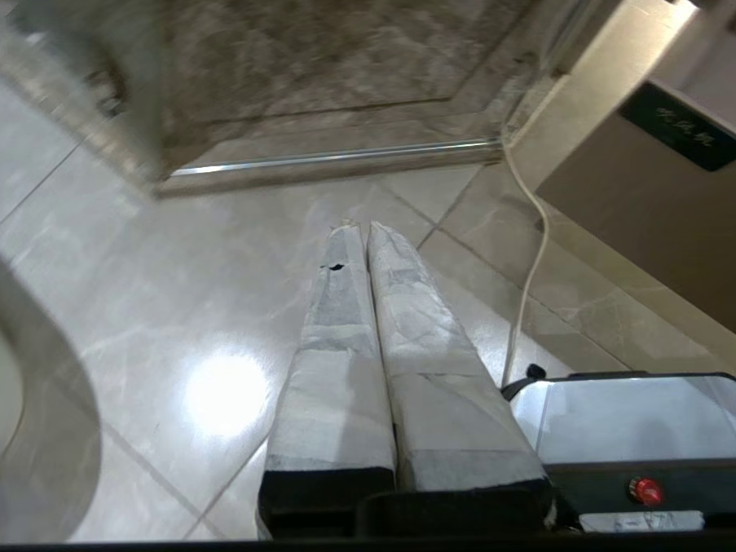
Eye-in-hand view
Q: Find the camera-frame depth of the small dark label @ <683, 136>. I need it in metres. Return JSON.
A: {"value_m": 0.458}
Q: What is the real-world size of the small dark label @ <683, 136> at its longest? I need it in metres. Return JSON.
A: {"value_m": 0.100}
